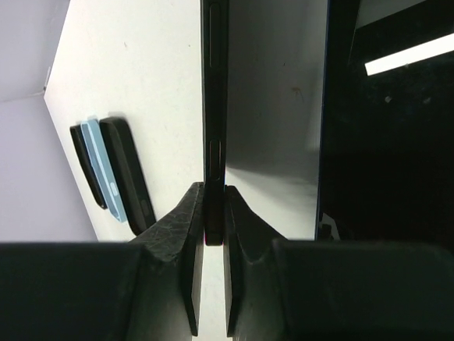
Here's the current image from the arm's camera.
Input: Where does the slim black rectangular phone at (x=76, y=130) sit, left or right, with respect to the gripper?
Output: left
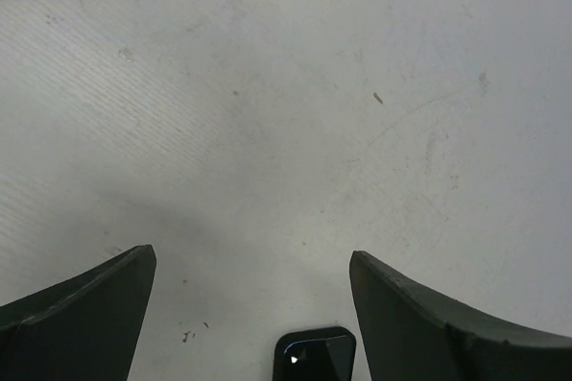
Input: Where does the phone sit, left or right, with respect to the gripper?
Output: right
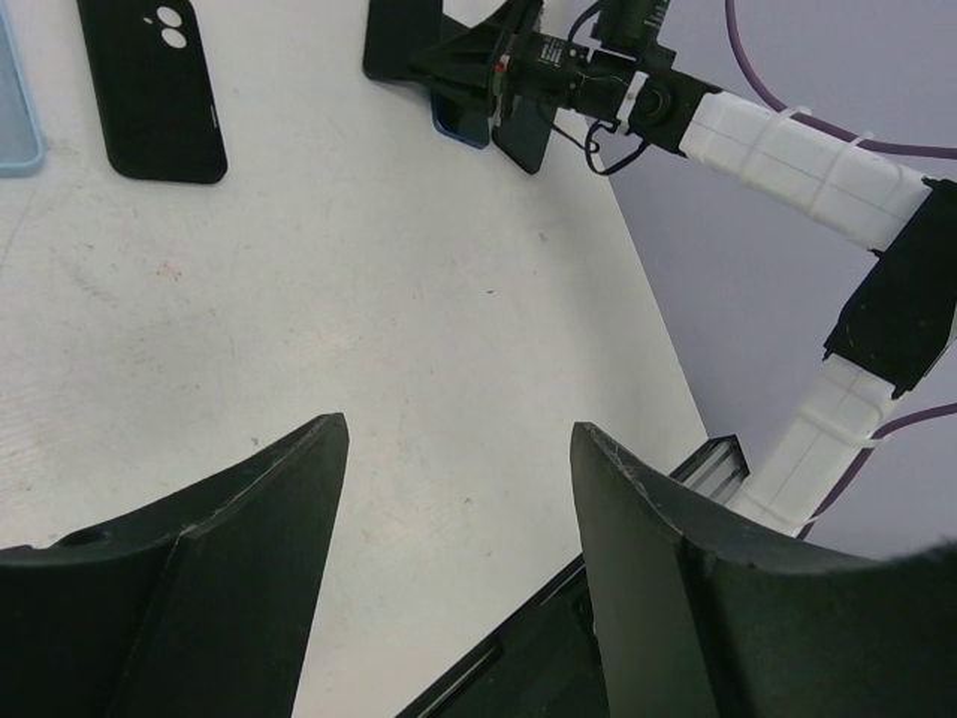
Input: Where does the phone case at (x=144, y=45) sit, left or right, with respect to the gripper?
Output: left
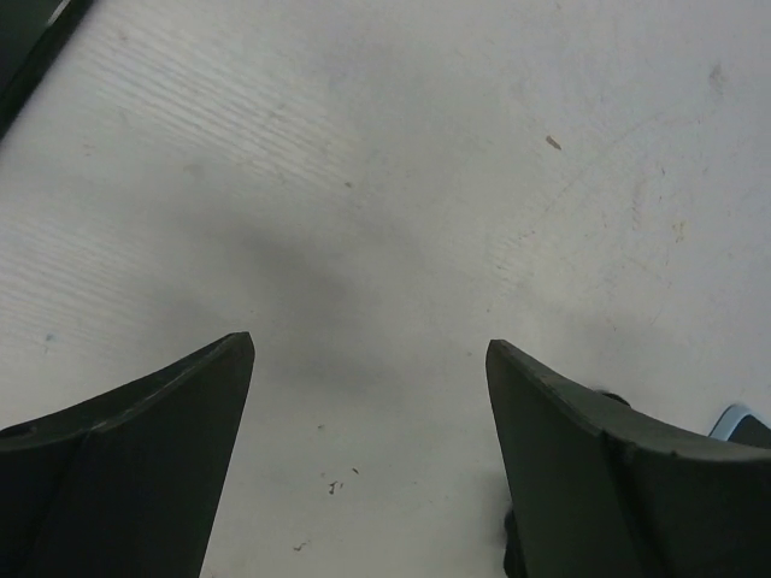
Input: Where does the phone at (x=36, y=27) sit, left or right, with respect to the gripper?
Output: left
